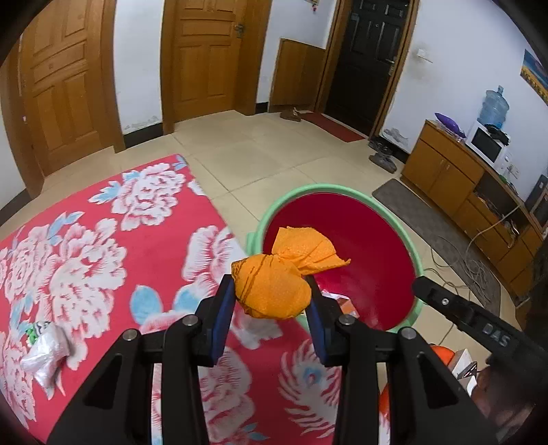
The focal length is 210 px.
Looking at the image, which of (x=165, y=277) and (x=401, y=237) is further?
(x=401, y=237)

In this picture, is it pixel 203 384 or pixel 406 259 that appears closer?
pixel 203 384

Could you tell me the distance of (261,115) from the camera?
2.024 m

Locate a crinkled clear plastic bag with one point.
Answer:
(48, 353)

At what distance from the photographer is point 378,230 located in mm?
322

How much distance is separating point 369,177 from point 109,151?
83.35 inches

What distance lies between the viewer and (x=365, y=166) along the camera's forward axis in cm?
157.7

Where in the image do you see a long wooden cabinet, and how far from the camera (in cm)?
[445,167], 111.6 cm

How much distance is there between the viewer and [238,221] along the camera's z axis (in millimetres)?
991

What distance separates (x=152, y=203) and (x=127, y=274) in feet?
0.340

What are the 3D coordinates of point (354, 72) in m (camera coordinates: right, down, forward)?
(0.985, -1.822, 1.859)

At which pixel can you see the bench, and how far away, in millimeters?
(102,239), 189 millimeters

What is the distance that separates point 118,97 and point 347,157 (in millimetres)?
1890

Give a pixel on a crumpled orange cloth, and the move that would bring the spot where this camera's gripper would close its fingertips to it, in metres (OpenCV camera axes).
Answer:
(274,291), offset (0.002, -0.004, -0.036)

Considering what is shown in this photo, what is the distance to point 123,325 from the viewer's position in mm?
137

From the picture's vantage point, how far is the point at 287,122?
1.975m

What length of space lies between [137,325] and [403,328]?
191 millimetres

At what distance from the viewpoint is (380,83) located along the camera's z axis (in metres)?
1.698

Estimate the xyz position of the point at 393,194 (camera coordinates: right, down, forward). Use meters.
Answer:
(0.898, -0.237, 1.356)

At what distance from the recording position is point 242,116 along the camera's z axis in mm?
1920

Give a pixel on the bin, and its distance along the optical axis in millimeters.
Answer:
(273, 211), 280 millimeters

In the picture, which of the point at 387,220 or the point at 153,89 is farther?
the point at 153,89
